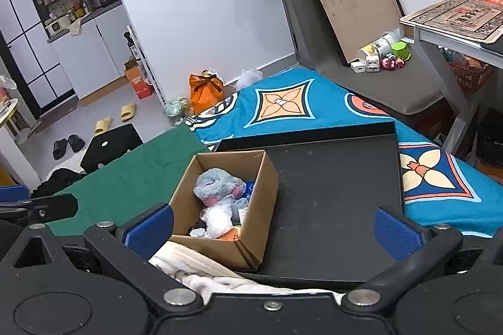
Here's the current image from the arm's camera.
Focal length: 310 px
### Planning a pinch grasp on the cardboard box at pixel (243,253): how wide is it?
7.3 inches.

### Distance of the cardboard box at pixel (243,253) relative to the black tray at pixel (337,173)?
10.4 inches.

